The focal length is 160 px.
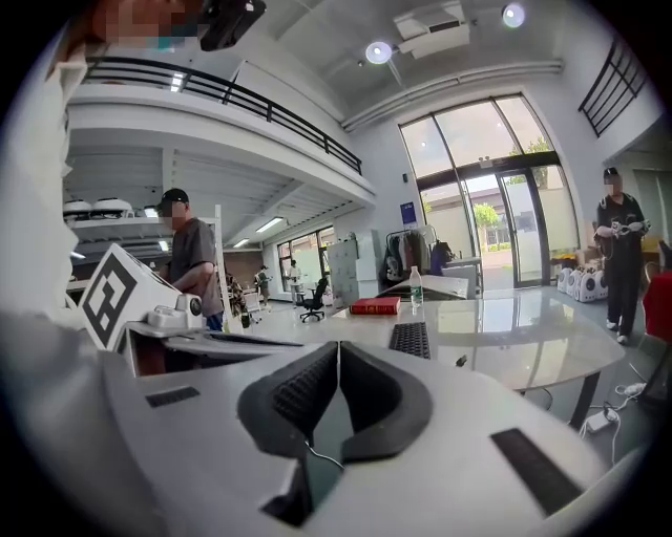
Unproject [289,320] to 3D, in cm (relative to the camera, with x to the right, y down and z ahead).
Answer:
(-128.0, 152.6, 396.0)

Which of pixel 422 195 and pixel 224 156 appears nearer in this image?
pixel 224 156

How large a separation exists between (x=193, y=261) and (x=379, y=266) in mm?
3333

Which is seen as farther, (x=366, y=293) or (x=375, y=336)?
(x=366, y=293)

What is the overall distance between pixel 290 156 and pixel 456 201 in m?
3.46

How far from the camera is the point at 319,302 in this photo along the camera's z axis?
3864 mm

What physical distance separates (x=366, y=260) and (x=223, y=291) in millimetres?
2866

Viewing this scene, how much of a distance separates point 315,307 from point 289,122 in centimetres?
394.6

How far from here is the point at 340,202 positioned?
4.17 m

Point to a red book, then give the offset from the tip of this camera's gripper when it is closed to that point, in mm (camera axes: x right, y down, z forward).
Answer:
(376, 304), offset (227, 183, 756)

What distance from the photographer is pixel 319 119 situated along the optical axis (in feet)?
9.40

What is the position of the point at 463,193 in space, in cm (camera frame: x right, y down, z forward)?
(275.8, -152.5, 275.9)

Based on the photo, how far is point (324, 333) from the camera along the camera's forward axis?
71.4cm

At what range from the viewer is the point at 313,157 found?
7.160ft

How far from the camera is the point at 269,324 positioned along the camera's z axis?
12.453 feet

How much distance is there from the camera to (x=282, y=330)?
10.781 feet

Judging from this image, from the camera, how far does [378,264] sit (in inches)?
138.87

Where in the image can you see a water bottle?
[416, 283]

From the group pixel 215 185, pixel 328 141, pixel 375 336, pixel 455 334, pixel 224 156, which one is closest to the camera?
pixel 455 334
